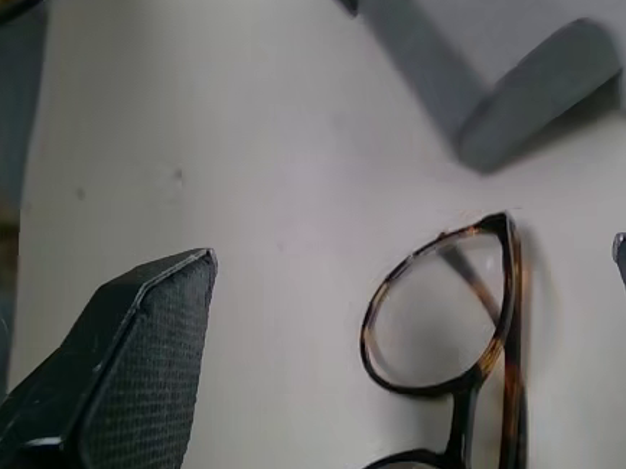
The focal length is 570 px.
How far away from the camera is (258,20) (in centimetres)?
25.2

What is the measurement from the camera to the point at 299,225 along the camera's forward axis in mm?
188

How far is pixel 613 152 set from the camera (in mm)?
177

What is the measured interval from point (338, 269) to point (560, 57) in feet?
0.310

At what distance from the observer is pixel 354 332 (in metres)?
0.163

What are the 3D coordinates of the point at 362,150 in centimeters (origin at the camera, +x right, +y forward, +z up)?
(1.8, 20.0, 3.0)

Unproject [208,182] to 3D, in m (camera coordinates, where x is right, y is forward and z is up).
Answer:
(-0.037, 0.205, 0.019)

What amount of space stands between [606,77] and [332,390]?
0.425 feet

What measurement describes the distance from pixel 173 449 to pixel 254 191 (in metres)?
0.128

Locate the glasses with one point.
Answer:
(460, 420)

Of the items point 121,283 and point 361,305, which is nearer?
point 121,283

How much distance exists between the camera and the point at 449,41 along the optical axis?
18.5cm

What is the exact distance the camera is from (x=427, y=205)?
182 mm

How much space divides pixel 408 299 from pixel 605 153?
8.3 cm

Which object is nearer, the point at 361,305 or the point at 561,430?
the point at 561,430

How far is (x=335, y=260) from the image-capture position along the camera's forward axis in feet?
0.582

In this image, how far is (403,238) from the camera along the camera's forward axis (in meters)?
0.177

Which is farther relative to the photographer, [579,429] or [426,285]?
[426,285]
